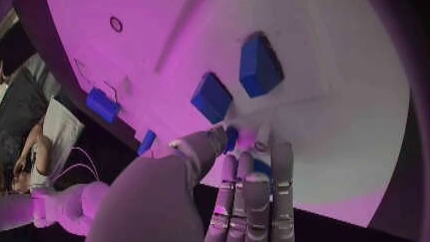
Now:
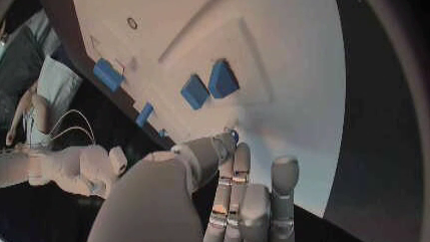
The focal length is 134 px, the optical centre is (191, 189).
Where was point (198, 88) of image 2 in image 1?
[217, 91]
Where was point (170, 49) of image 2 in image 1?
[170, 45]
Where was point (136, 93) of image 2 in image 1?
[136, 122]
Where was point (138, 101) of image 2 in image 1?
[139, 131]
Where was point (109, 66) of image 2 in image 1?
[103, 95]
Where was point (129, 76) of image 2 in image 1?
[125, 102]
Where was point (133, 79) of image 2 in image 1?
[130, 105]
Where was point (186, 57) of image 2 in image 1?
[195, 49]
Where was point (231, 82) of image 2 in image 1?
[272, 69]
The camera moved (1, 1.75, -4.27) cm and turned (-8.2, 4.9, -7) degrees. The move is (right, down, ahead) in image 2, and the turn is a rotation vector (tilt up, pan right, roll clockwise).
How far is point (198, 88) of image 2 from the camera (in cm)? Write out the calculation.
Same point in image 1: (217, 91)
Lens distortion: too large to triangulate
Estimated depth ≈ 11.0 cm
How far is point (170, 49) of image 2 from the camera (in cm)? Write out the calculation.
Same point in image 1: (170, 45)
Lens distortion: too large to triangulate
Estimated depth ≈ 10.0 cm
